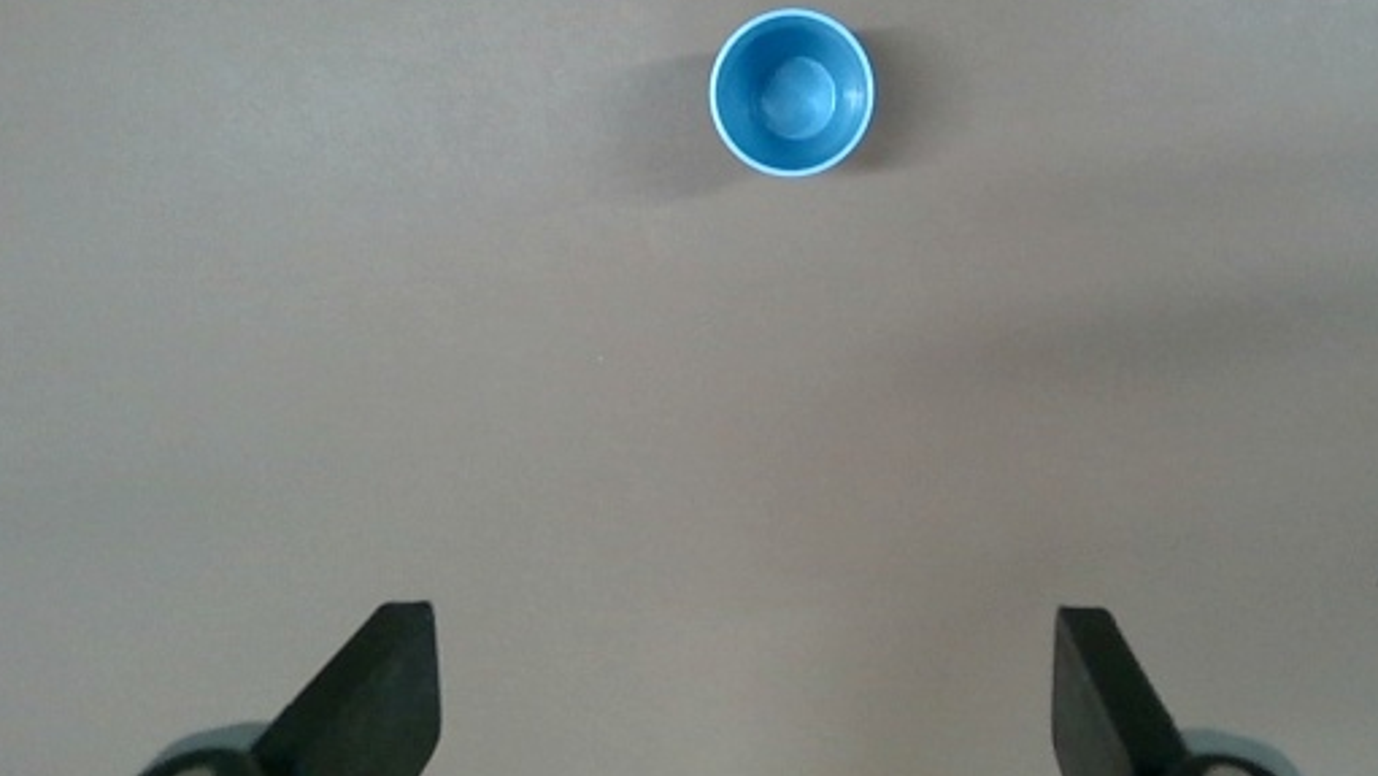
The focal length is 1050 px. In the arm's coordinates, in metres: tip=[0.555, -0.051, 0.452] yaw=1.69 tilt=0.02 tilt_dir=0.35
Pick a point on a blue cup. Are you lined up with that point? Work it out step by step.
Blue cup: at (793, 74)
Spot straight below the gripper: (791, 299)
Gap right in the image ~ 0.004 m
Gap up in the image ~ 0.128 m
Image right, in the arm's axes = (cos(yaw), sin(yaw)) = (cos(1.69), sin(1.69)) = (-0.119, 0.993)
Image up, in the arm's axes = (-sin(yaw), cos(yaw)) = (-0.993, -0.119)
Move = gap right * image right + gap up * image up = 0.004 * (-0.119, 0.993) + 0.128 * (-0.993, -0.119) = (-0.128, -0.011) m
Target = tip + move = (0.555, -0.051) + (-0.128, -0.011) = (0.427, -0.062) m
Distance to move = sqrt((-0.128)**2 + (-0.011)**2) = 0.128 m
Lined up (within 0.02 m)? 0.128 >= 0.02, so no
